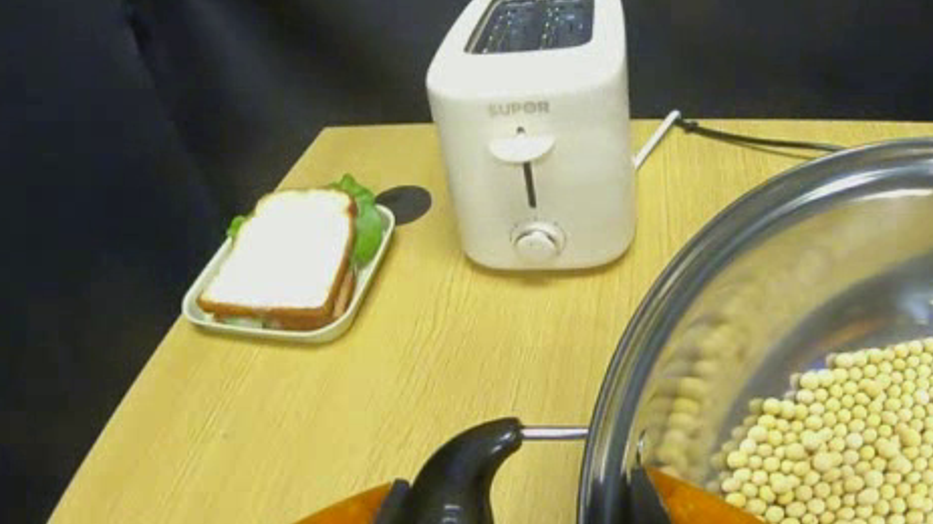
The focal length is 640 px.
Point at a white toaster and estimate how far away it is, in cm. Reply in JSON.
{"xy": [528, 83], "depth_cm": 34.3}
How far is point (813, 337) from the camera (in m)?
0.222
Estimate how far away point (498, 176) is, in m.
0.375
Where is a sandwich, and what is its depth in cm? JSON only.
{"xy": [287, 269], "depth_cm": 40.2}
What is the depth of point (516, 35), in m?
0.399
